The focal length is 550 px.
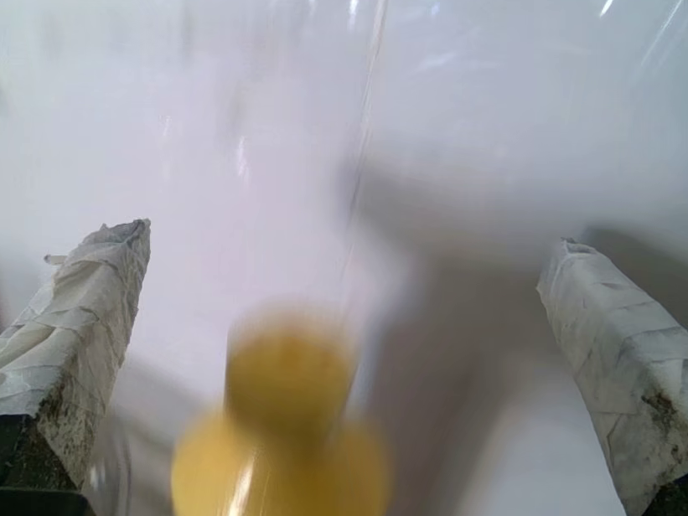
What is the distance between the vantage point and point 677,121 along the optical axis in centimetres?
15.2

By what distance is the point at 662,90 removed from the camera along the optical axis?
15.0cm

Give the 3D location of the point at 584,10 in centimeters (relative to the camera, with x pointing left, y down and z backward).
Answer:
(-6.2, -6.4, -14.9)

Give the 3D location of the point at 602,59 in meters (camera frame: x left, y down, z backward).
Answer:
(-0.068, -0.053, -0.152)

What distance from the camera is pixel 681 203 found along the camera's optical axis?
0.160m

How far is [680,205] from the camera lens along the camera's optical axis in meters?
0.160

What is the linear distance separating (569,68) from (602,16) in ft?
0.047

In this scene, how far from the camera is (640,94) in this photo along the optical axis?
15.3 cm

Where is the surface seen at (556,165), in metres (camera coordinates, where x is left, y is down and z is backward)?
(-0.062, -0.027, -0.167)

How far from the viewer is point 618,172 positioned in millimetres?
163

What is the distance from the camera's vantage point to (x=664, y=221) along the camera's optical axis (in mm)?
163

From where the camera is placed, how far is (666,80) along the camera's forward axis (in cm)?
14.9

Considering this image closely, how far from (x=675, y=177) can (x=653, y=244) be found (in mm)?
20

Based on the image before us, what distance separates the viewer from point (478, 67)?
0.159 meters
